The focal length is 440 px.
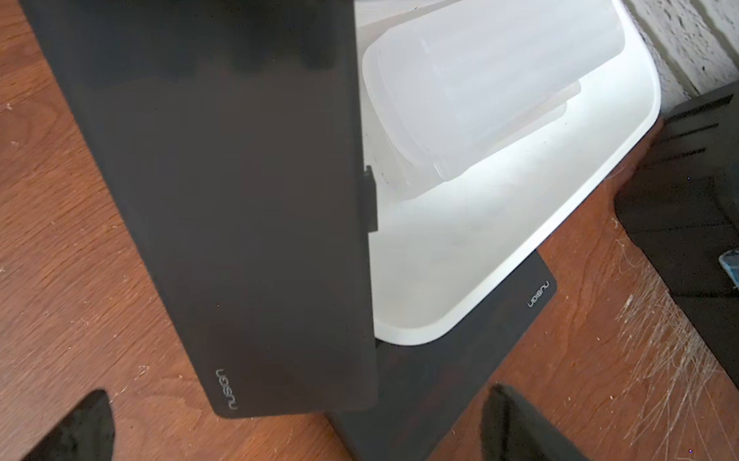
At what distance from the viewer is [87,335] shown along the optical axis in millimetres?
230

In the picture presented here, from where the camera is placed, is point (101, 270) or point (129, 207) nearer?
point (129, 207)

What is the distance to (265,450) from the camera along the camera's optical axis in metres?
0.27

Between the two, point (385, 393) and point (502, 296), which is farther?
point (502, 296)

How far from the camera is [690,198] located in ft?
1.29

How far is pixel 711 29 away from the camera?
1.544 ft

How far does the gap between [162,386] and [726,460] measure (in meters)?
0.50

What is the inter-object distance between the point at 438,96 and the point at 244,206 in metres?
0.19

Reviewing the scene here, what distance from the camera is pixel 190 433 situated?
252 millimetres

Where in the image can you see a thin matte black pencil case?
(240, 255)

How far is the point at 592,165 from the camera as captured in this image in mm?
351

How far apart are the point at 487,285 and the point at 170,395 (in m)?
0.19

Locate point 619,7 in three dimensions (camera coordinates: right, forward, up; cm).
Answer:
(20.0, 37.1, 17.1)

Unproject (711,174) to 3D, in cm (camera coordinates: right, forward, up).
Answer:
(26.0, 38.2, 4.4)

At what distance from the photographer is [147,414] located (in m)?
0.24

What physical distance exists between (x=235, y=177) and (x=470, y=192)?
313 millimetres

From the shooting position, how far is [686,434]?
18.24 inches

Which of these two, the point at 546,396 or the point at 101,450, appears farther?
the point at 546,396
